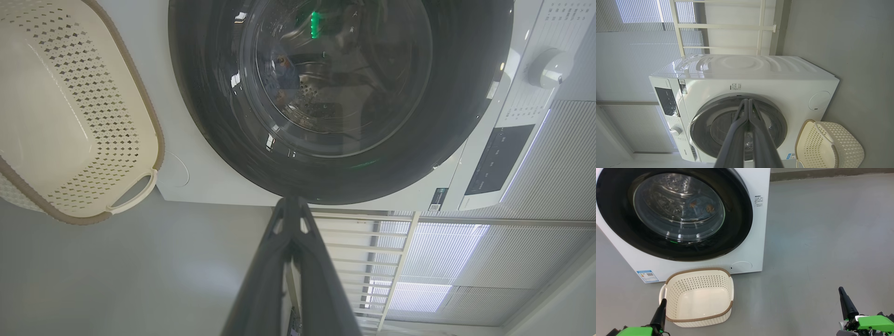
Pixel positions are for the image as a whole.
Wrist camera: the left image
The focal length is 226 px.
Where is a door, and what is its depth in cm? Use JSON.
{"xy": [223, 130], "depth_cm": 38.6}
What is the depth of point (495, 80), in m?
0.287
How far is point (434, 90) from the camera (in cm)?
33.5
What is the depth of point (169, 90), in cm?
39.6
